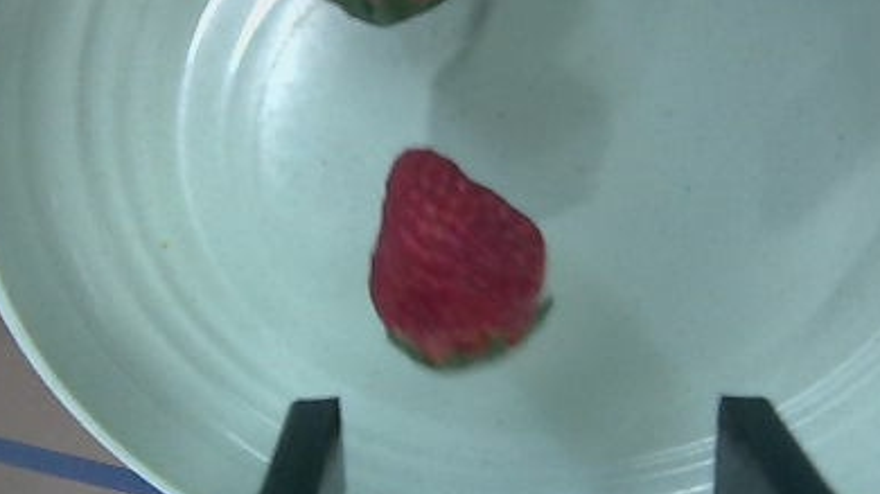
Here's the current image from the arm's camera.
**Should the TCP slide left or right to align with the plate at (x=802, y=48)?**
Right

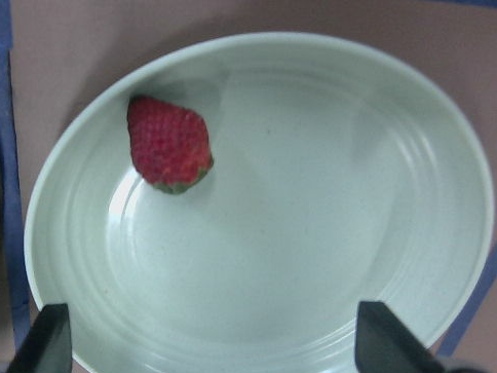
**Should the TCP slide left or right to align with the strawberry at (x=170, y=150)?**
Left

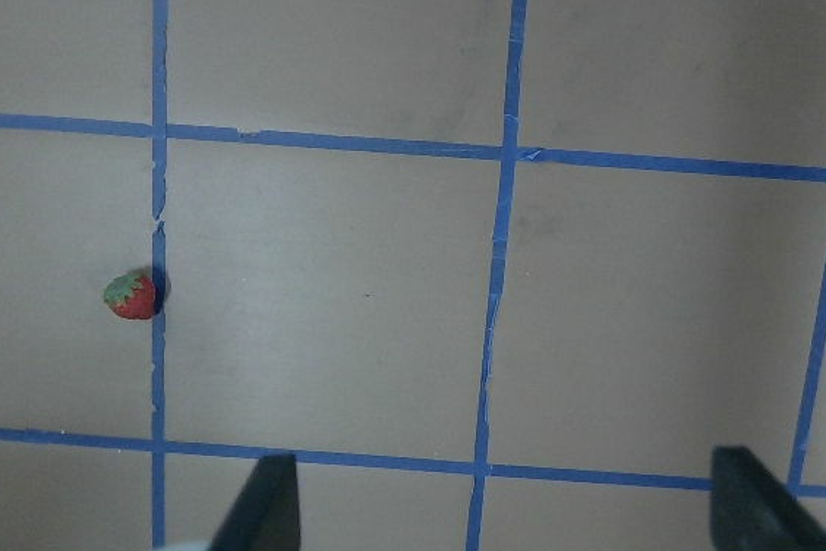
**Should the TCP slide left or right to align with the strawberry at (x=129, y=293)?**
Left

